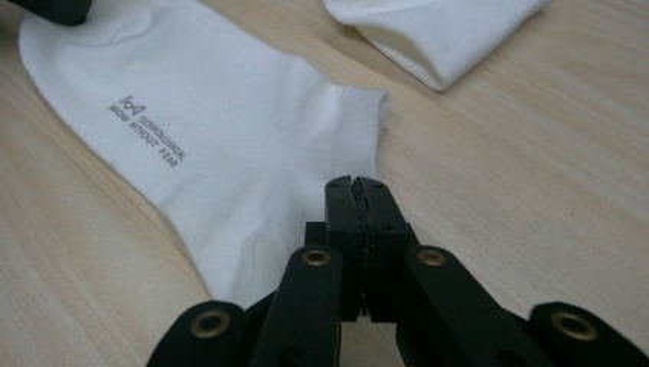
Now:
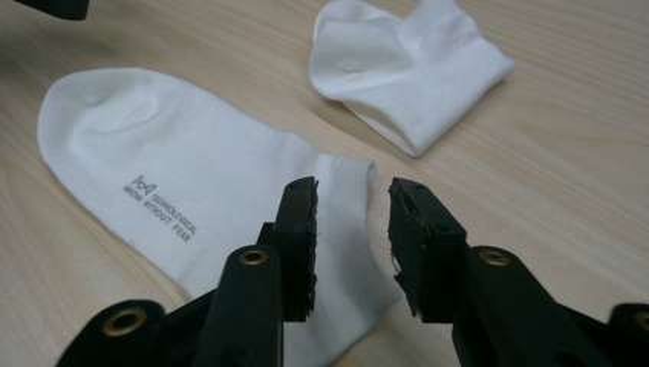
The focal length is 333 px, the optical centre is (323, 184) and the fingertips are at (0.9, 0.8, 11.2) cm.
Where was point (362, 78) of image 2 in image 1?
[382, 2]
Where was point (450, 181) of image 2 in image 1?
[479, 118]
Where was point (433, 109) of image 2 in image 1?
[464, 36]
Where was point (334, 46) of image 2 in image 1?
out of view
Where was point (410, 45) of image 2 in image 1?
out of view
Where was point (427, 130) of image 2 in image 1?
[457, 59]
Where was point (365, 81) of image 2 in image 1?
[386, 5]
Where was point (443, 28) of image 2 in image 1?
out of view
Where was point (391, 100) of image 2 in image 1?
[416, 23]
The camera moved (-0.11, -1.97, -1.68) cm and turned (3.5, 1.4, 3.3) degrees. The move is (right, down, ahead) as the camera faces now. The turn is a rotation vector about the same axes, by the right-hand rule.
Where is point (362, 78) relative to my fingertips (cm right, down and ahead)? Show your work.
In image 1: (382, 2)
Lens distortion: small
Corrected for the turn = (382, 2) rotated by (-3.5, -1.4, -3.3) degrees = (362, 25)
Shift in y = 25 - 78 = -53 px
Pixels from centre = 25 - 184 = -159 px
Depth = (focal length * move down - pixels from centre * move ahead) / shift = (333 * (-1.97) - (-159) * (-1.68)) / (-53) = (-656.01 - 267.12) / (-53) = -923.13 / (-53) = 17.4 cm
Right of the camera = (x - centre x) * depth / focal length = (362 - 323) * 17.4 / 333 = 2.0 cm
Down from the camera = (y - centre y) * depth / focal length = (78 - 184) * 17.4 / 333 = -5.5 cm
Offset = (right, down, depth) - fingertips = (2.0, -5.5, 17.4) - (0.9, 0.8, 11.2) = (1.1, -6.3, 6.2) cm
Would closing now pinch that exact spot? no
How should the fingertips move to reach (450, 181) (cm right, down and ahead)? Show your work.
In image 1: (479, 118)
Lens distortion: small
Corrected for the turn = (479, 118) rotated by (-3.5, -1.4, -3.3) degrees = (464, 131)
Shift in y = 131 - 181 = -50 px
Pixels from centre = 131 - 184 = -53 px
Depth = (focal length * move down - pixels from centre * move ahead) / shift = (333 * (-1.97) - (-53) * (-1.68)) / (-50) = (-656.01 - 89.04) / (-50) = -745.05 / (-50) = 14.9 cm
Right of the camera = (x - centre x) * depth / focal length = (450 - 323) * 14.9 / 333 = 5.7 cm
Down from the camera = (y - centre y) * depth / focal length = (181 - 184) * 14.9 / 333 = -0.1 cm
Offset = (right, down, depth) - fingertips = (5.7, -0.1, 14.9) - (0.9, 0.8, 11.2) = (4.8, -0.9, 3.7) cm
Would closing now pinch that exact spot? no
